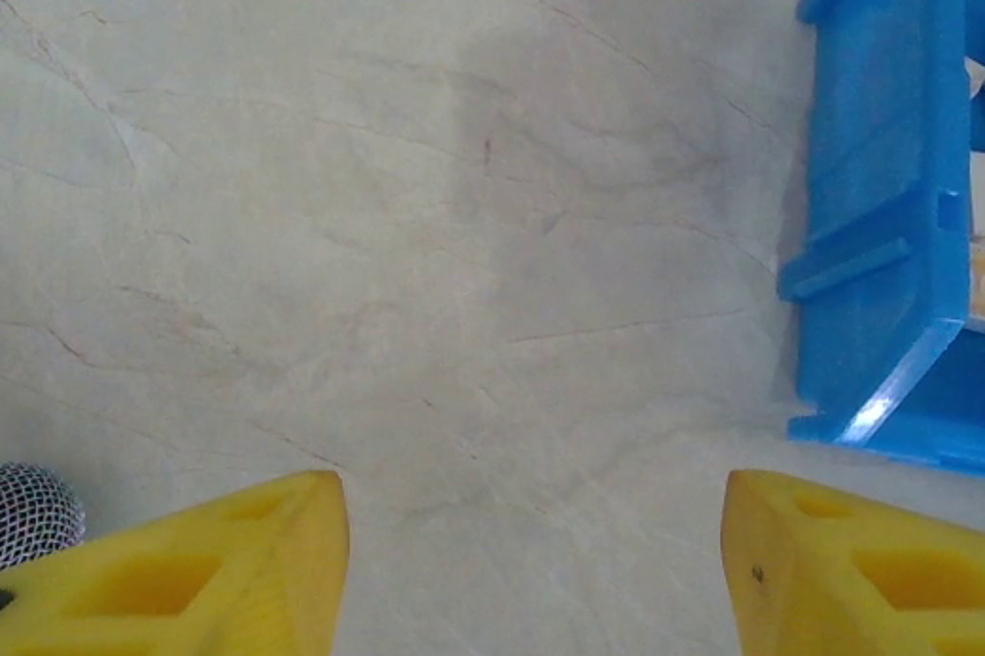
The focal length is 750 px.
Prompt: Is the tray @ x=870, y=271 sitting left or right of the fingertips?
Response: Right.

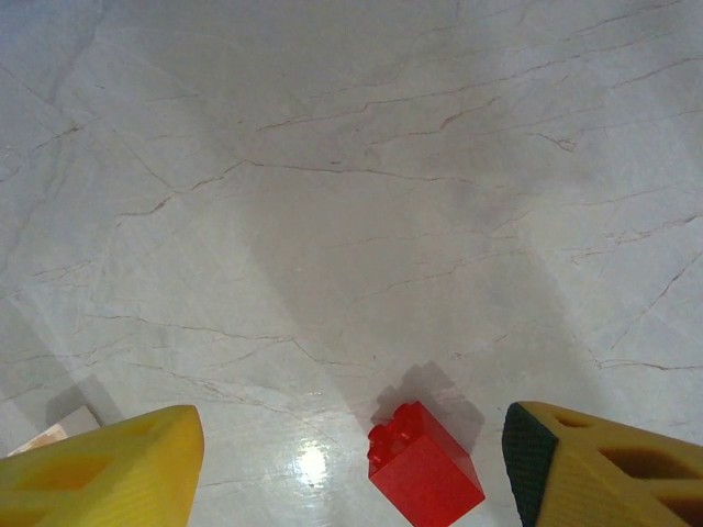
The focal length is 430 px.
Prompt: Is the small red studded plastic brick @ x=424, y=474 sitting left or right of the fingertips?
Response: Right.

